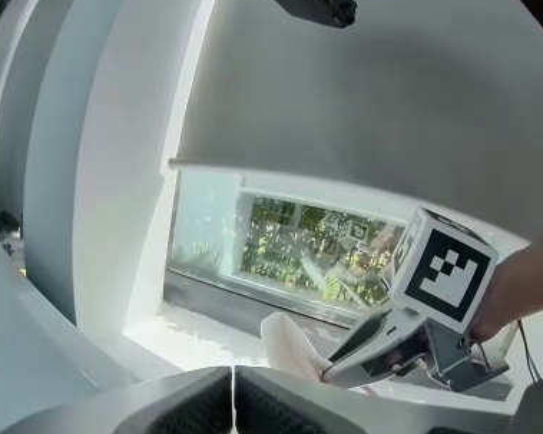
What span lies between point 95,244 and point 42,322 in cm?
13.8

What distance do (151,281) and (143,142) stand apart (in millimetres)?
253

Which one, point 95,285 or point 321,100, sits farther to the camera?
point 321,100

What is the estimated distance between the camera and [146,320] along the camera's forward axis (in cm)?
34.9

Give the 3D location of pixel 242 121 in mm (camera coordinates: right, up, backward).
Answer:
(-45, 164, -363)

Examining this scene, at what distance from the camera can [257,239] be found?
2.259 feet

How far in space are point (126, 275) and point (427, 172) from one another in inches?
19.43

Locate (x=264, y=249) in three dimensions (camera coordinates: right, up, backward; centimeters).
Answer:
(-2.1, -10.2, -66.9)

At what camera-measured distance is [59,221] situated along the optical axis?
0.214 metres

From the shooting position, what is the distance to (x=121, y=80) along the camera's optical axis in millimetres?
243

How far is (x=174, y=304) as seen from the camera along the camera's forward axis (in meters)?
0.445

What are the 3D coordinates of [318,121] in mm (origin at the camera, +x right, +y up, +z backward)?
(74, 148, -335)

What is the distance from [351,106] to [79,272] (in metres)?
0.460

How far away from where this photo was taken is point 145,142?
0.311 metres

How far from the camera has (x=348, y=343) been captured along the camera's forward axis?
0.218m

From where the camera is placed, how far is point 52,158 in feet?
0.736

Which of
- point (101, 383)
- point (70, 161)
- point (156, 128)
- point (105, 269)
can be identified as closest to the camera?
point (101, 383)

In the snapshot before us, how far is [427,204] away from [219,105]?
36.8cm

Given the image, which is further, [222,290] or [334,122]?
[222,290]

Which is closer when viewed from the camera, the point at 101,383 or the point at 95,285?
the point at 101,383

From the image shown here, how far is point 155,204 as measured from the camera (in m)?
0.355

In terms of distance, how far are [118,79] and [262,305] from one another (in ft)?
1.688

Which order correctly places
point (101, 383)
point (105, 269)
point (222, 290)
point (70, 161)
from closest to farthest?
point (101, 383) → point (70, 161) → point (105, 269) → point (222, 290)
